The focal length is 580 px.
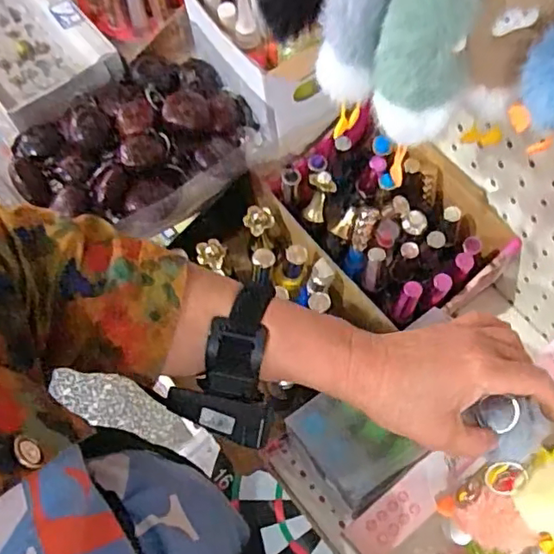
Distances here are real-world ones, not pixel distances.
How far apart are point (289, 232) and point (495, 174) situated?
195 mm

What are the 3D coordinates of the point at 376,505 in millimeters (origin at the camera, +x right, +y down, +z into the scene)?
(77, 180, 424)

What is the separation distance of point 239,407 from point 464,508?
181 mm

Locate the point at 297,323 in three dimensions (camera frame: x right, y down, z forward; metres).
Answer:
(0.014, 0.033, 0.367)

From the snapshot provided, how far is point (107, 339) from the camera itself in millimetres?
351

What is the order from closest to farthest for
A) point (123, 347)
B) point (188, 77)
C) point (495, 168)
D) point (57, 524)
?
1. point (57, 524)
2. point (123, 347)
3. point (495, 168)
4. point (188, 77)

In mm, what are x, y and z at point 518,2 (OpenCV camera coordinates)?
(124, -135, 315)

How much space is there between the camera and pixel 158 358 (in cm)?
36.7

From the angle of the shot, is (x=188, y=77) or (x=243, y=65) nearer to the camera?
(x=243, y=65)

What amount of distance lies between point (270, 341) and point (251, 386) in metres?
0.04

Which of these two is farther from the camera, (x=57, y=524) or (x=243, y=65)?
(x=243, y=65)

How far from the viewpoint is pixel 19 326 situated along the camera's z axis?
31.6 cm

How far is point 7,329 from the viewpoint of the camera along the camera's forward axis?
12.21 inches

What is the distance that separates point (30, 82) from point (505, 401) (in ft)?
1.76

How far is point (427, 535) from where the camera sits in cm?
41.3

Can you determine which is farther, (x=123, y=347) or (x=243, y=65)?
(x=243, y=65)

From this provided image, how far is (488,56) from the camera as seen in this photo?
339mm

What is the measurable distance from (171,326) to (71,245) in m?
0.07

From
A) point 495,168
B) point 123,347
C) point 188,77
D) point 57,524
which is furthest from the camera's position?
point 188,77

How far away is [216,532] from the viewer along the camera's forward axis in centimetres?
37.2

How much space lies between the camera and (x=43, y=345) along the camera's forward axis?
0.33 m

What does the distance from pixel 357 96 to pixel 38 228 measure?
8.00 inches

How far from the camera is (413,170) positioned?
23.13 inches
